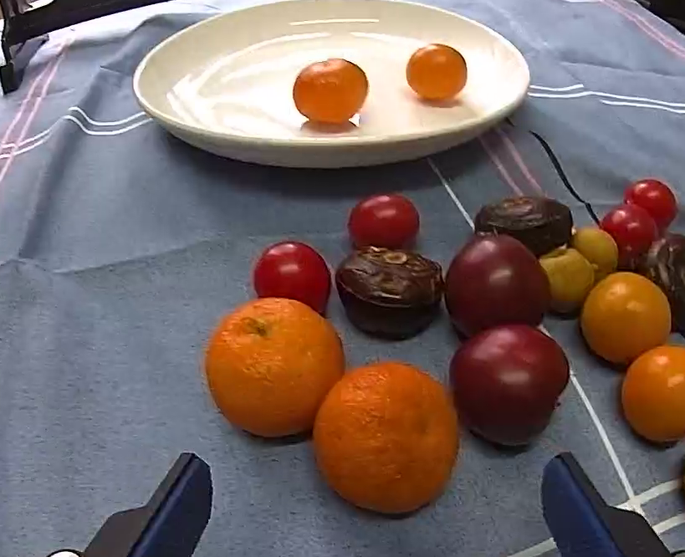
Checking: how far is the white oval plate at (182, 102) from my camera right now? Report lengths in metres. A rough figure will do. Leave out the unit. 0.31
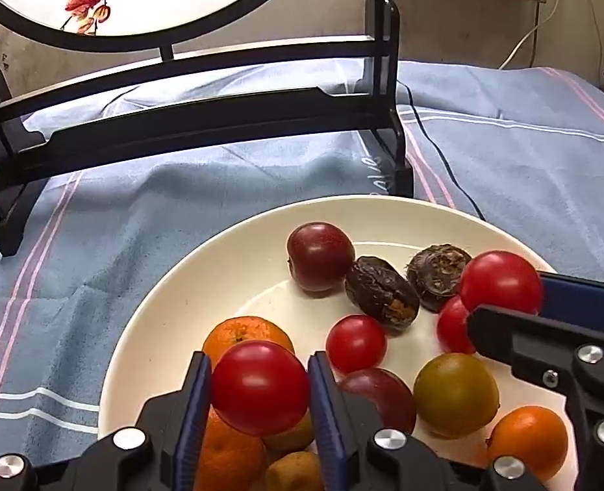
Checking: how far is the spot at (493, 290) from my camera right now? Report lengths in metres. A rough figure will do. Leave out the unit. 0.12
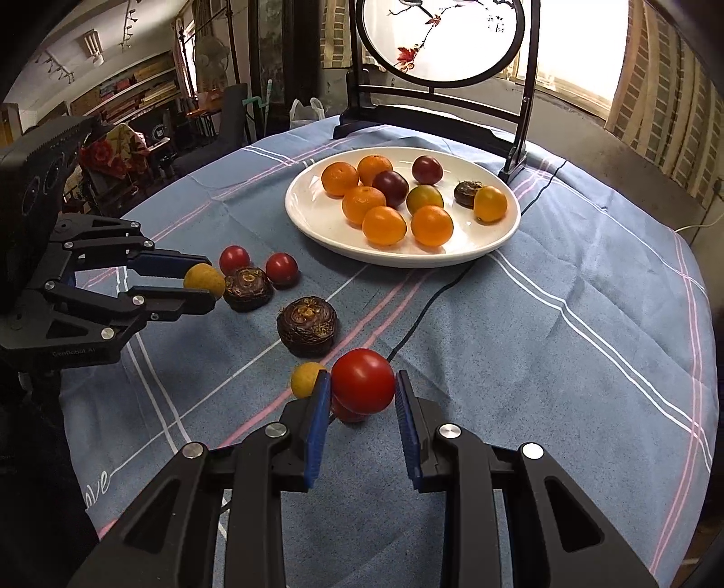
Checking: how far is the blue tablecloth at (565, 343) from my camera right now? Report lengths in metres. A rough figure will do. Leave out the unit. 0.19
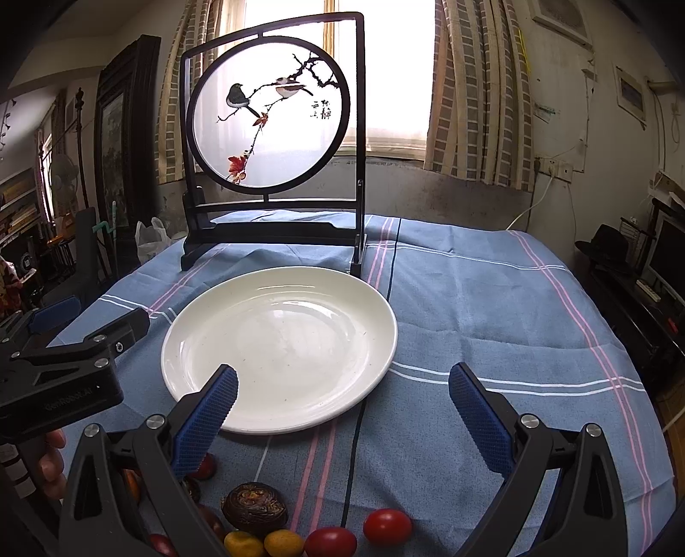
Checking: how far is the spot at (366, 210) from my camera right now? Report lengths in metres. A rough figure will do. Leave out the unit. 1.10
